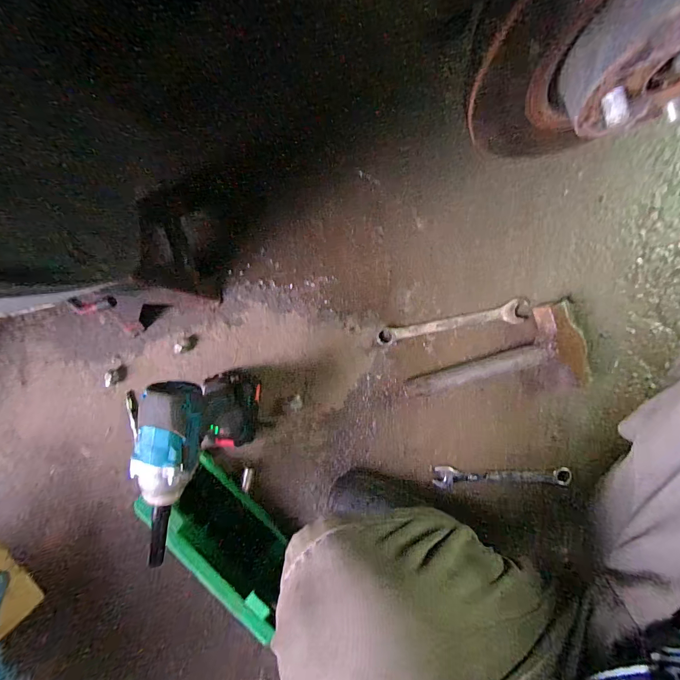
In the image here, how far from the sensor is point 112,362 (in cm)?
60.1

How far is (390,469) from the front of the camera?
22.40 inches

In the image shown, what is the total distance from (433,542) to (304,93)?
56.1 cm

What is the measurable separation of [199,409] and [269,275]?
25.6 centimetres

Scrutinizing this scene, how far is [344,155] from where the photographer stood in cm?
53.7

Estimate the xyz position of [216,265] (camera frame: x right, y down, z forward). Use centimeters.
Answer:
(-19.9, -12.0, 56.8)

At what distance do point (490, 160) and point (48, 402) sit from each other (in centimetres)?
84.3

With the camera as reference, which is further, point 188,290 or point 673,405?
point 188,290

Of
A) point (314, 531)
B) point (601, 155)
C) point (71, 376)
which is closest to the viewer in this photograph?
point (314, 531)

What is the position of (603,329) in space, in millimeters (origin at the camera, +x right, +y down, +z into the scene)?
(393, -16, 524)

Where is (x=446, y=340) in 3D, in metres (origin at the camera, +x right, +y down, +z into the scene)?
(0.166, 0.001, 0.547)

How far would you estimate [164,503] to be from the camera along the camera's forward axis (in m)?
0.379

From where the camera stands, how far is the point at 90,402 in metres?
0.632

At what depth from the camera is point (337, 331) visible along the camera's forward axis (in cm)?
56.9

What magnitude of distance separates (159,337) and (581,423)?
0.692 m

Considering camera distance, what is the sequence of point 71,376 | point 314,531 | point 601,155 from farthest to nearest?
1. point 71,376
2. point 601,155
3. point 314,531

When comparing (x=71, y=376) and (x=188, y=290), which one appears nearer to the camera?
(x=188, y=290)

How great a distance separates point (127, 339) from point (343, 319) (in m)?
0.371

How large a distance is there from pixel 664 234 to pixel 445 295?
31.6 cm

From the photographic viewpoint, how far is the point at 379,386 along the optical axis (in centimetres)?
56.6

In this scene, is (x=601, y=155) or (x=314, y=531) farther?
(x=601, y=155)

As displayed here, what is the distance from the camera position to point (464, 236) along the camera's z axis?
542 mm

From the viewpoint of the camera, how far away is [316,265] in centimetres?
56.5
